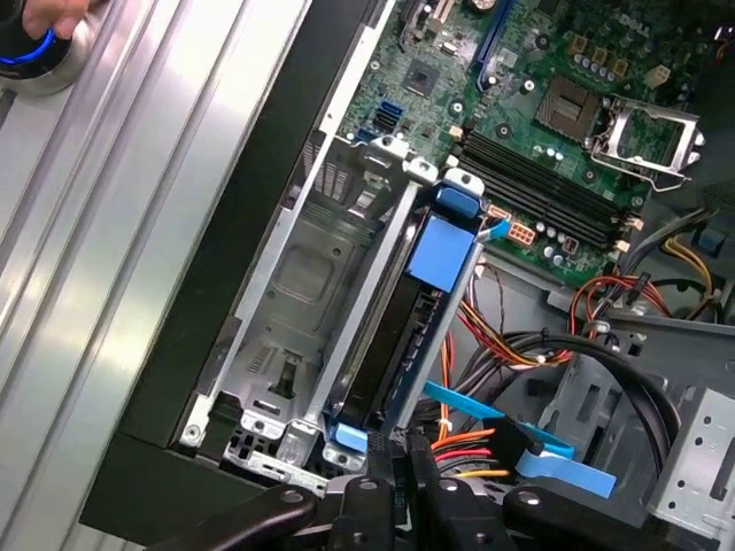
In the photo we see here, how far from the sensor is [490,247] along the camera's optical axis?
34.5 cm

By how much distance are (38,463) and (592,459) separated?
41.0cm

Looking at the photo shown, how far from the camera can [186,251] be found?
0.330 meters

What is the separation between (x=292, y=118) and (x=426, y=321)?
0.097m

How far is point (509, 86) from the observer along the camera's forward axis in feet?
1.110

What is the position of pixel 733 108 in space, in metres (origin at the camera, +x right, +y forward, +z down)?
(0.257, 0.315, -0.121)

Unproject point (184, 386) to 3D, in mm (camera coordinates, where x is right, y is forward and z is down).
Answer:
(-65, 161, 38)

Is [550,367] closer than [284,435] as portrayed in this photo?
No

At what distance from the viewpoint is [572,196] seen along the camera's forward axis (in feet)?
1.108

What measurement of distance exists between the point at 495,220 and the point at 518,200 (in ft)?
0.093

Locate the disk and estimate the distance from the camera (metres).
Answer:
(402,334), 0.190 metres

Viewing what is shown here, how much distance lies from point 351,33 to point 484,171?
0.615 feet

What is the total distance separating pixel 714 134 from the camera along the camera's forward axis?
1.048ft

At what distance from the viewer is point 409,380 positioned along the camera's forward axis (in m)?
0.200

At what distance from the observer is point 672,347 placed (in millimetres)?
269

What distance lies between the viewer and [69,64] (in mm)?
311

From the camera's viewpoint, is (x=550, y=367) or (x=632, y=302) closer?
(x=632, y=302)

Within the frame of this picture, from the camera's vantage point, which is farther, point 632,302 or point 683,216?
point 683,216
